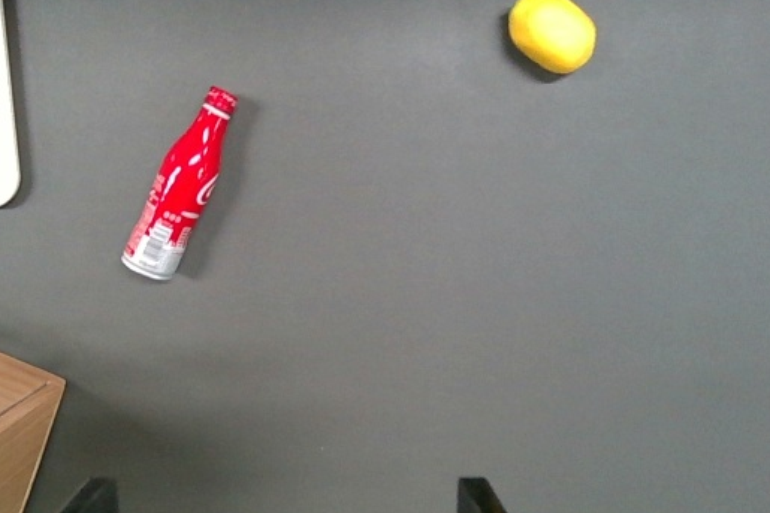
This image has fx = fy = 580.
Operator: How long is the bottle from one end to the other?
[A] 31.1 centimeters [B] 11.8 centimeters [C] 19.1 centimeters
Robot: [C]
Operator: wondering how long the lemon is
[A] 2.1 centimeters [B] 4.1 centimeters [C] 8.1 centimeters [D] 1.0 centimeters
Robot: [C]
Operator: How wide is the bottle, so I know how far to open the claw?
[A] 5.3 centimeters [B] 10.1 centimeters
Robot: [A]
